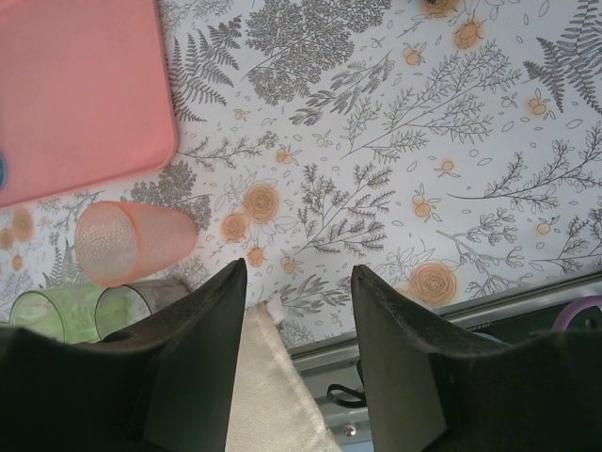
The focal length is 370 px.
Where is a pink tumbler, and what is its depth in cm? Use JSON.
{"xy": [126, 240], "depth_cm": 31.4}
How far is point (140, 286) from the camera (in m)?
0.35
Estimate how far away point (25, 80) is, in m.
0.48
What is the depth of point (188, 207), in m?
0.41
